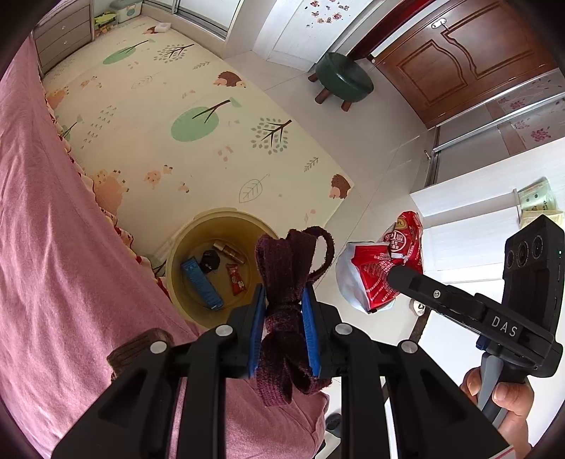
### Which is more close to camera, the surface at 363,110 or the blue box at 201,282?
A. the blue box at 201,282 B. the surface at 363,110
A

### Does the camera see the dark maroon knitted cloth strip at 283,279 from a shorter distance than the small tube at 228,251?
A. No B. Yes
B

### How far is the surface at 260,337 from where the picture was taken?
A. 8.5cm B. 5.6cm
A

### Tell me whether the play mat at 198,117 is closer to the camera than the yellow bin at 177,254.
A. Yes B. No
B

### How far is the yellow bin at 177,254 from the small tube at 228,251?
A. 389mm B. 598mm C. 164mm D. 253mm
D

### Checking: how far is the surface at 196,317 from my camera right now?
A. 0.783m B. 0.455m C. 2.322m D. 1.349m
B

